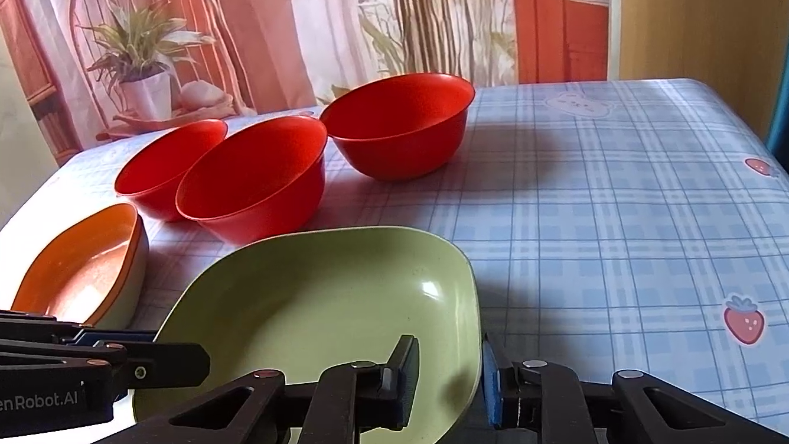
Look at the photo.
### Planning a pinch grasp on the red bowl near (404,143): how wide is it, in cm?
Approximately 8.9 centimetres.

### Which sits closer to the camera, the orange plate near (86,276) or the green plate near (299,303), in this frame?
Should be the green plate.

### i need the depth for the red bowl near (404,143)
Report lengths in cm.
27.8 centimetres.

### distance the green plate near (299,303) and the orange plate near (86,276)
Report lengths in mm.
It comes to 242 millimetres.

